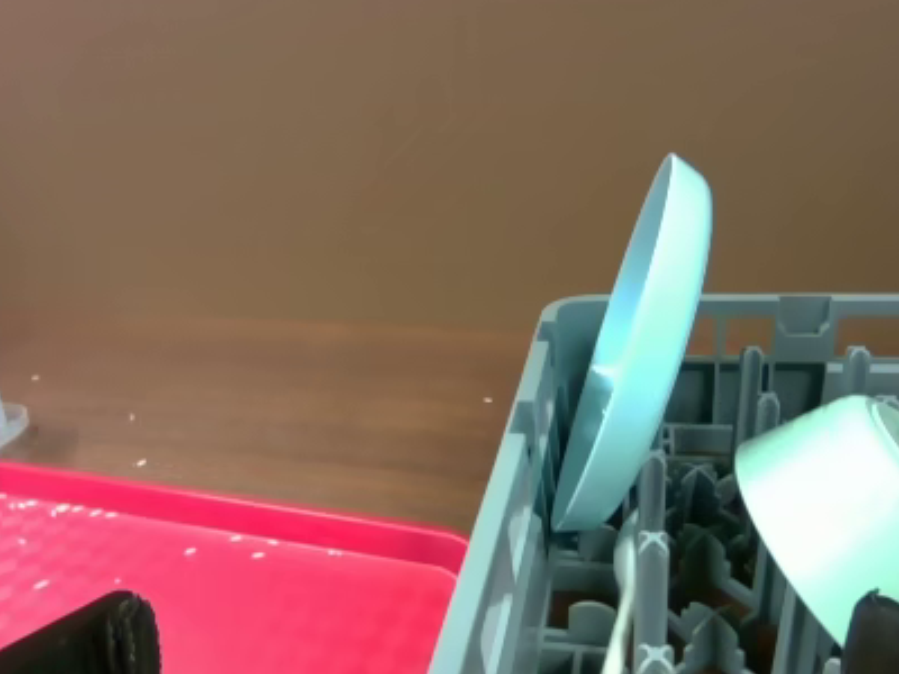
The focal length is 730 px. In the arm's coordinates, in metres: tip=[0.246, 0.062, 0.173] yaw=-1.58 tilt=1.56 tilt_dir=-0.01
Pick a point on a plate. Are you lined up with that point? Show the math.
Plate: pixel (639, 344)
Where the gripper would land if lowered vertically: below the picture
Error right in the picture ≈ 0.047 m
Error up in the picture ≈ 0.174 m
Picture right, in the arm's axes = (cos(yaw), sin(yaw)) = (cos(-1.58), sin(-1.58)) = (-0.009, -1.000)
Picture up, in the arm's axes = (-sin(yaw), cos(yaw)) = (1.000, -0.009)
Move = error right × picture right + error up × picture up = 0.047 × (-0.009, -1.000) + 0.174 × (1.000, -0.009) = (0.174, -0.049) m
New position = tip + move = (0.246, 0.062) + (0.174, -0.049) = (0.420, 0.013) m
Length of the move = √(0.174² + (-0.049)²) = 0.181 m
Lined up (within 0.02 m)? 0.181 ≥ 0.02, so no
